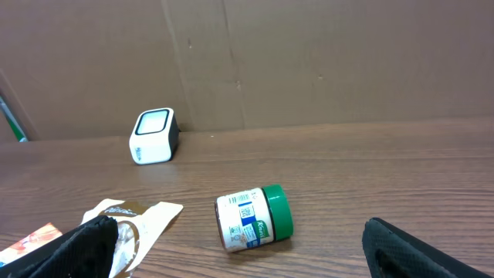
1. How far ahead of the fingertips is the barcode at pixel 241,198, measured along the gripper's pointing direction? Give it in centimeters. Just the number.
17.1
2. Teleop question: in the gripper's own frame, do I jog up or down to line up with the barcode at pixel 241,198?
down
